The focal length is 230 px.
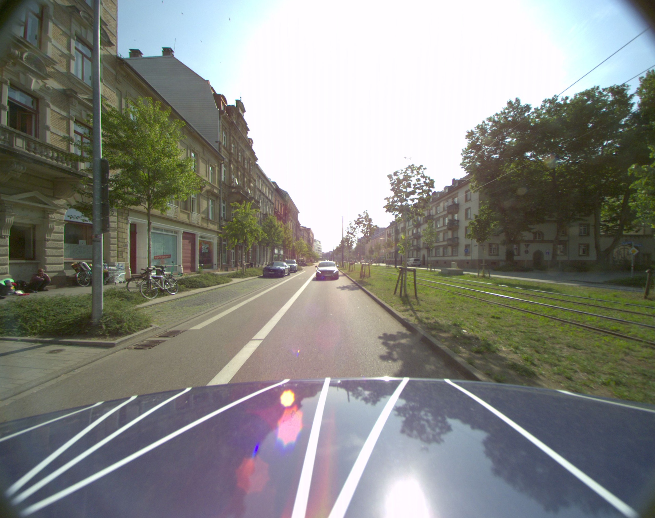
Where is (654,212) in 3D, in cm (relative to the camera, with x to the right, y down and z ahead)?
(1239, -176, 880)

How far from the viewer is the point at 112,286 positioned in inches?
468

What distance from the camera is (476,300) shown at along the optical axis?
9.00 meters

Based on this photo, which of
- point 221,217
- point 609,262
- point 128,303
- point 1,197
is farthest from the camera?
point 609,262

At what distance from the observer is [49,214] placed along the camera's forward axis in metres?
9.59

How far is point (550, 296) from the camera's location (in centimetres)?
1016

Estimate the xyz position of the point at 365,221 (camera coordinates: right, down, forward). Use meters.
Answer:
(3.00, -2.93, 18.57)

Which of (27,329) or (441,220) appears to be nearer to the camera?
(27,329)

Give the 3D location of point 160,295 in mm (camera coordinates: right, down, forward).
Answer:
(-6545, 1432, 9044)

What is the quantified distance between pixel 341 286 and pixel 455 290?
238 inches

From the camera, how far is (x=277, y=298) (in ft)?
34.2

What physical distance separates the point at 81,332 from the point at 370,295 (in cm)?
822

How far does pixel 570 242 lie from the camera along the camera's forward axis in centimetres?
3700

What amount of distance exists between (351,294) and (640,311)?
9274 millimetres

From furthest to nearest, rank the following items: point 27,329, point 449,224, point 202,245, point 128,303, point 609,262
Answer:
point 449,224 → point 609,262 → point 202,245 → point 128,303 → point 27,329

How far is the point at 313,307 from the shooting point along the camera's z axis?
8.37 m

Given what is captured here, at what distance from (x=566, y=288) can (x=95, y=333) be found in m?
19.5

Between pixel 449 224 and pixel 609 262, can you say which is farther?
pixel 449 224

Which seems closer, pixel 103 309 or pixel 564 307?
pixel 103 309

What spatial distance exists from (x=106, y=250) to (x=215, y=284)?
5.70 m

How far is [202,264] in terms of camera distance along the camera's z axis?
21.8 m

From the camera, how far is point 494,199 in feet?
99.3

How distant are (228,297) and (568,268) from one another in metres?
40.2
